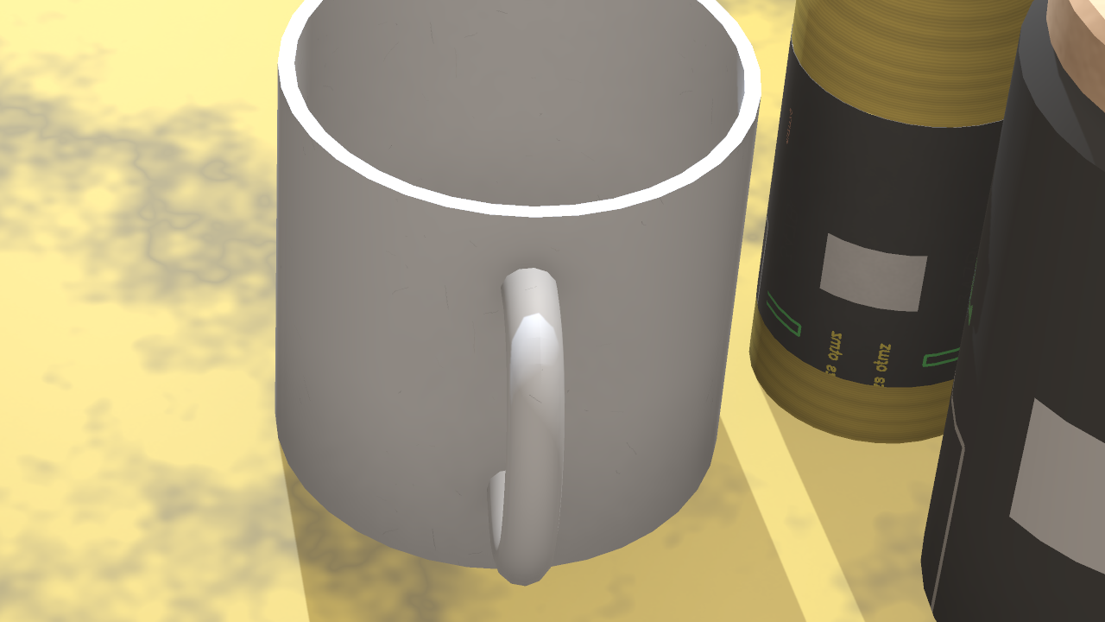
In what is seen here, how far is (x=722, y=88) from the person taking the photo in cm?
59.7

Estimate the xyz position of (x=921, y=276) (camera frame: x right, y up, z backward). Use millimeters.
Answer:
(70, 7, -605)

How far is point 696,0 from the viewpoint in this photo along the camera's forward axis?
59.7 centimetres

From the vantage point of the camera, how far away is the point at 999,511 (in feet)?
1.818

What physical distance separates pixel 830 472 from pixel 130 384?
14.0 centimetres

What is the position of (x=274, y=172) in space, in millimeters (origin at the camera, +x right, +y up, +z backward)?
(-60, 30, -687)

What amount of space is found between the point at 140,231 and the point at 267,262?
2.9 centimetres

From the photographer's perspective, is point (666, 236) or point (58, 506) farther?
point (58, 506)

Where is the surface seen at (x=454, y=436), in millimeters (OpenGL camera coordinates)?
(-18, -23, -578)

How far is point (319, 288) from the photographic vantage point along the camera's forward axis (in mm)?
576

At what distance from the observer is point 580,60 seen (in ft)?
2.048

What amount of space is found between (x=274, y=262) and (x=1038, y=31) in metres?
0.201

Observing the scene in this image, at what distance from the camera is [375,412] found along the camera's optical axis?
0.582 metres

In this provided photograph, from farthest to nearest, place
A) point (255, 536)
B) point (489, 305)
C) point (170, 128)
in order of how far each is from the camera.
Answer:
point (170, 128), point (255, 536), point (489, 305)

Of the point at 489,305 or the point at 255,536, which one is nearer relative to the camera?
the point at 489,305

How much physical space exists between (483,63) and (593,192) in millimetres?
37

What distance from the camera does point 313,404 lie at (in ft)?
1.954

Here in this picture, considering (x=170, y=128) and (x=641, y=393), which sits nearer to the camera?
(x=641, y=393)

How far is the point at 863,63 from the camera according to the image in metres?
0.578

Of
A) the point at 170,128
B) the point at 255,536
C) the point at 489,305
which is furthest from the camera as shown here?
the point at 170,128

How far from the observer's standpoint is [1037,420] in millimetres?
536

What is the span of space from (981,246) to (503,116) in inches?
4.89

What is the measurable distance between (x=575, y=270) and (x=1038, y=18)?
0.091 m
